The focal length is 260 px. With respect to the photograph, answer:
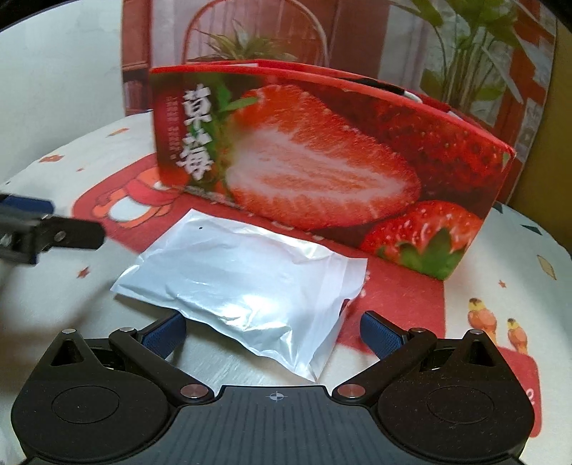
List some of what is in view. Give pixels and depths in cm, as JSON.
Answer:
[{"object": "white plastic pouch", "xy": [247, 286], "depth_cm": 14.3}, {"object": "strawberry-printed carton", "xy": [322, 172], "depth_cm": 19.1}]

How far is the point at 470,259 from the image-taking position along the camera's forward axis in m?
0.228

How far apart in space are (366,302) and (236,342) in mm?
97

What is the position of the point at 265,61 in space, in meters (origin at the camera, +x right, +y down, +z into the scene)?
(-0.012, -0.292, 0.341)

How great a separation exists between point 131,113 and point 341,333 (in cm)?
101.4

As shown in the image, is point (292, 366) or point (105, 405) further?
point (292, 366)

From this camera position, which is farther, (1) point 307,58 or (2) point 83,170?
(1) point 307,58

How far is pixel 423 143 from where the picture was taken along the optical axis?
145 millimetres

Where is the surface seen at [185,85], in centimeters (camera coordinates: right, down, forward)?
(-7.4, -13.9, 18.6)

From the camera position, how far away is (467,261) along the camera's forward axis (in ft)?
0.738

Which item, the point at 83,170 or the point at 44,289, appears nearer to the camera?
the point at 44,289

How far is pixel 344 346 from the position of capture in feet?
0.499

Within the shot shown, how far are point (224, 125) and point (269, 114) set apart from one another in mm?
42

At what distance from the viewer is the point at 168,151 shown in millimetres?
239

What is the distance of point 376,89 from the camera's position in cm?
13.8

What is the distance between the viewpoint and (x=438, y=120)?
131mm

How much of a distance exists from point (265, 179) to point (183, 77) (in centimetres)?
11.6

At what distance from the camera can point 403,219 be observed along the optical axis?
18.5 centimetres
